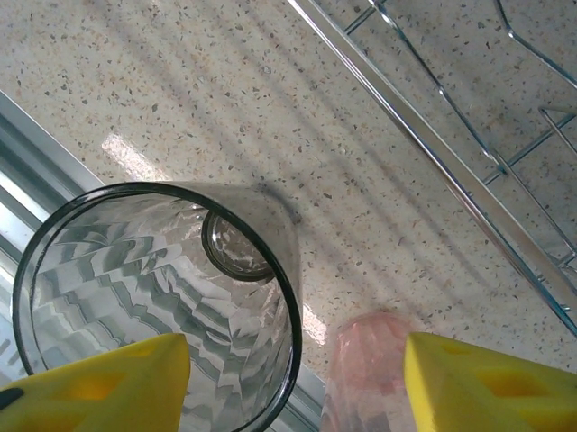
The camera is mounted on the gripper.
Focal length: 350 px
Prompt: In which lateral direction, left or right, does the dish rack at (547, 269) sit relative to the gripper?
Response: right

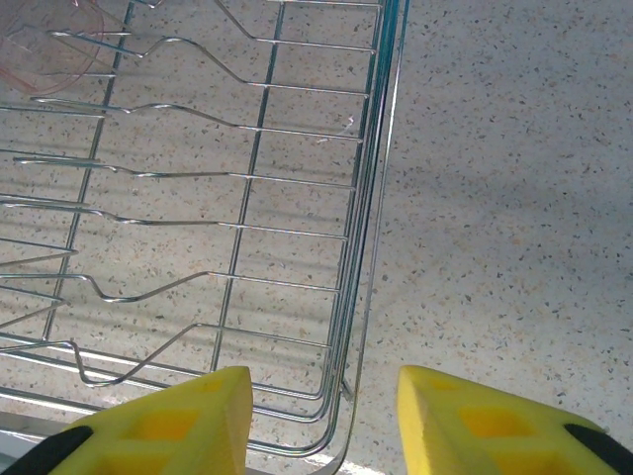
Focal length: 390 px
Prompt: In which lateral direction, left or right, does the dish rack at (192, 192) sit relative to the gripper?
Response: left

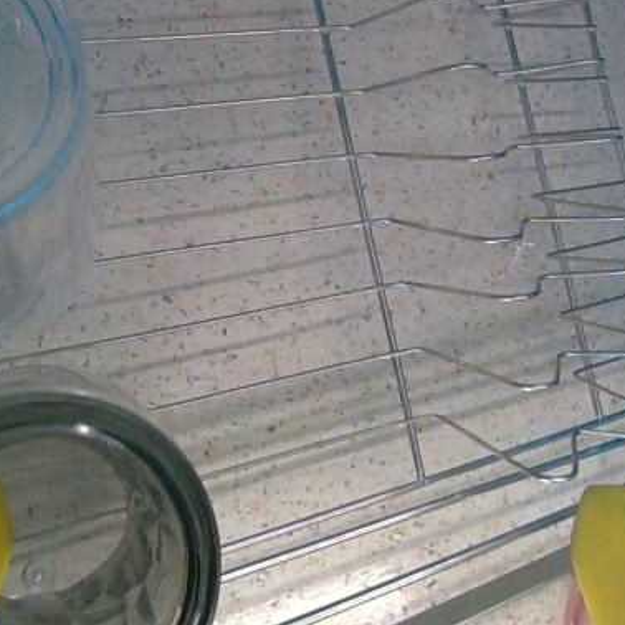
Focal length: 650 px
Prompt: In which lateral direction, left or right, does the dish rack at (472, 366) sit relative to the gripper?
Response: right

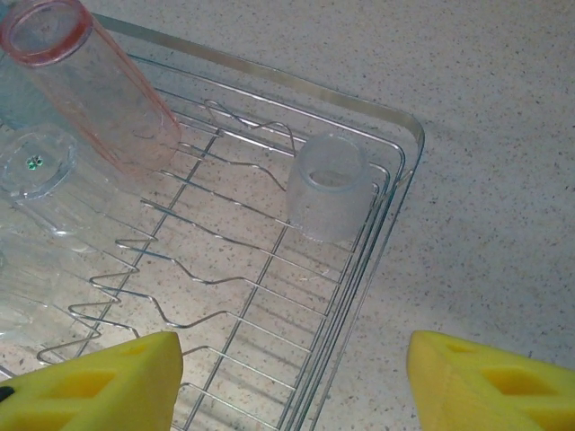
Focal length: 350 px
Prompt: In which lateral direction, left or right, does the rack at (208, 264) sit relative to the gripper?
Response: left

